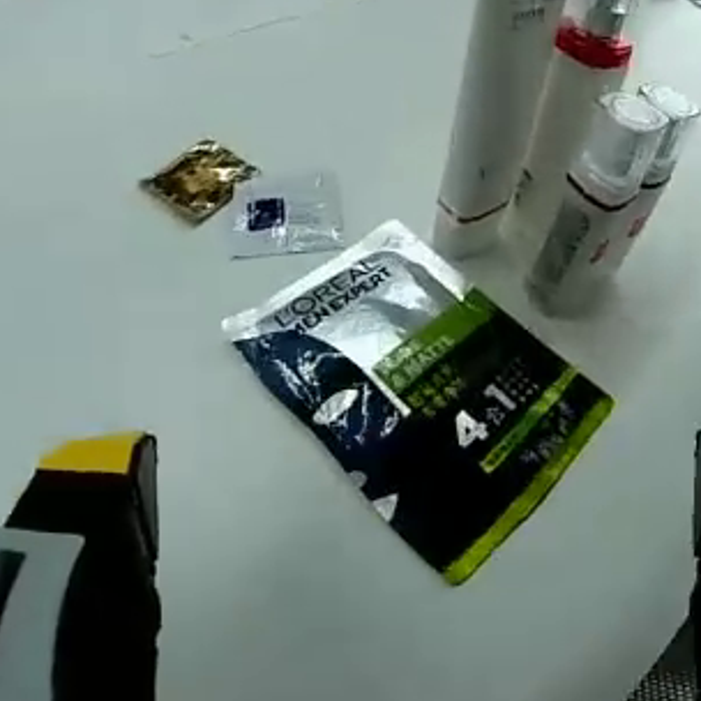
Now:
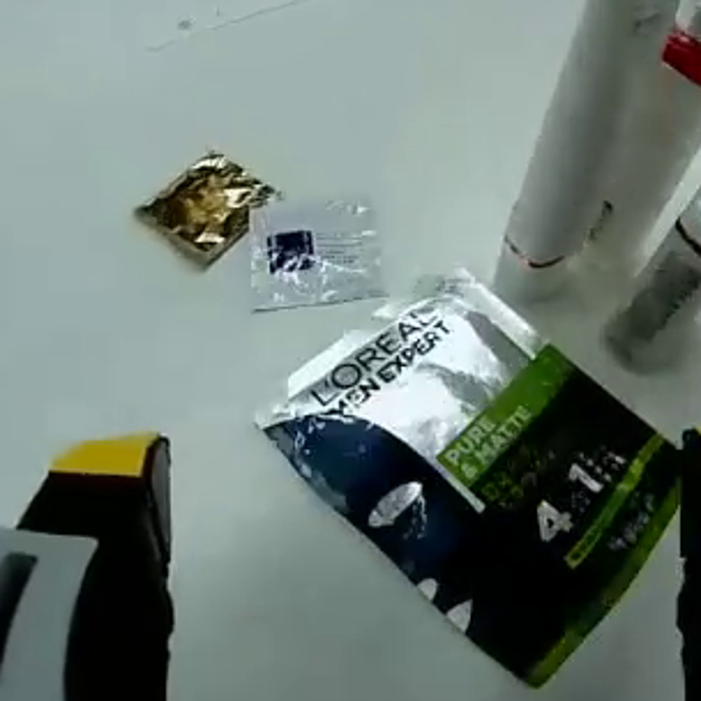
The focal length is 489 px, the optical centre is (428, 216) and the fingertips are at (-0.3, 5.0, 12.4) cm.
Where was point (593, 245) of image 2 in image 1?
[519, 212]
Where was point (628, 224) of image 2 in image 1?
[545, 191]
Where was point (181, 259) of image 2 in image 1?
[176, 219]
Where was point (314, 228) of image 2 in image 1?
[287, 197]
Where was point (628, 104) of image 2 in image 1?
[537, 89]
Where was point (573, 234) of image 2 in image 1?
[492, 193]
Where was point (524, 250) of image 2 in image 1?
[454, 208]
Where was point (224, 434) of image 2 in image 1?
[201, 353]
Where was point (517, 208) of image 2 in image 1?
[446, 175]
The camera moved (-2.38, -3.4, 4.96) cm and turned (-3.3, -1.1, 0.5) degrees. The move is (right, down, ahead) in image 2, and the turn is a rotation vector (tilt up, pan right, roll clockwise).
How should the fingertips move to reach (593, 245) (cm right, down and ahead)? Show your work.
In image 1: (519, 212)
Lens distortion: too large to triangulate
Depth: about 24.3 cm
Right of the camera: about 8.6 cm
Down from the camera: about 1.5 cm
Offset = (right, down, depth) - fingertips = (8.6, 1.5, 24.3) - (-0.3, 5.0, 12.4) = (8.9, -3.5, 11.9) cm
Between the fingers? no
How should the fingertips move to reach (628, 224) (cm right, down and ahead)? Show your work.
In image 1: (545, 191)
Lens distortion: too large to triangulate
Depth: about 22.6 cm
Right of the camera: about 9.8 cm
Down from the camera: about 0.4 cm
Offset = (right, down, depth) - fingertips = (9.8, 0.4, 22.6) - (-0.3, 5.0, 12.4) = (10.1, -4.6, 10.2) cm
Between the fingers? no
